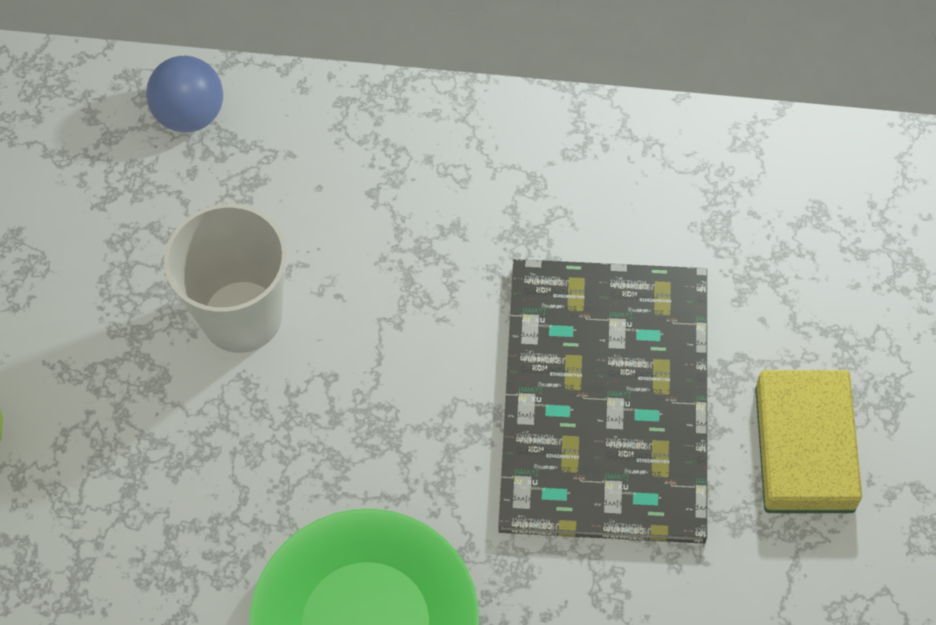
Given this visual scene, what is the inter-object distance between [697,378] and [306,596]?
0.31 metres

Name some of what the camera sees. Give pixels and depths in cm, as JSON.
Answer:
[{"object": "book", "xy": [606, 402], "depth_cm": 124.1}, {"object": "cup", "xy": [229, 274], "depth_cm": 128.7}]

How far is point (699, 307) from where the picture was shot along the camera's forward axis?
1273 millimetres

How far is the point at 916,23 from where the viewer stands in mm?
2367

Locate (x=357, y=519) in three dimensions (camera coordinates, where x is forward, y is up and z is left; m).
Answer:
(1.201, -0.138, 0.073)

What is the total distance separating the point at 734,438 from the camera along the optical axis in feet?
4.07

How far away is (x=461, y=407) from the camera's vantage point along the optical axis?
4.116ft

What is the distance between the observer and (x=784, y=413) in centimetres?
122.0

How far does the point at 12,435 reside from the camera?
124.9 cm

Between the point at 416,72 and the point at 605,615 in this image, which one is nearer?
the point at 605,615

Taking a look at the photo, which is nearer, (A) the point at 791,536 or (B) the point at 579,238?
(A) the point at 791,536

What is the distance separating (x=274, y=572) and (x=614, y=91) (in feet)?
1.48

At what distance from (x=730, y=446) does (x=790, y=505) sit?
0.204 ft

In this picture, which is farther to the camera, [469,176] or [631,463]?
[469,176]

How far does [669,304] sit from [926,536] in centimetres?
23.5

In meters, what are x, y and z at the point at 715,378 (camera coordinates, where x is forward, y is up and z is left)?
(1.262, -0.046, -0.173)

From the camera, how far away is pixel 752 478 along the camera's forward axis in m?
1.23

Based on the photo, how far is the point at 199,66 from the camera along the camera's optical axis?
4.342 feet
